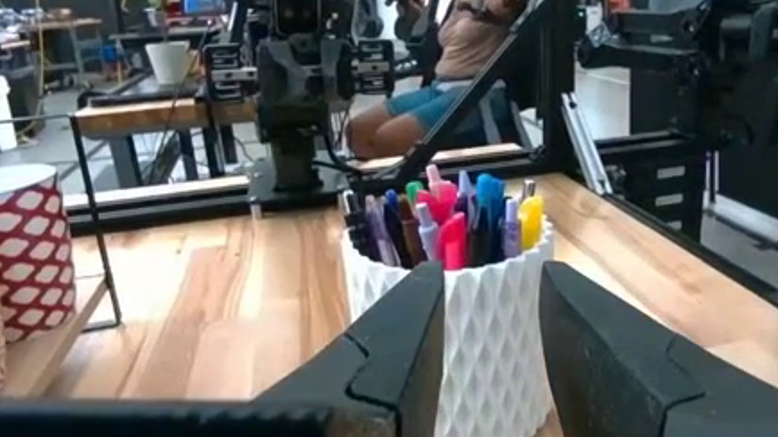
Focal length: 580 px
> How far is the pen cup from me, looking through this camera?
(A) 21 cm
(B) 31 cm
(B)
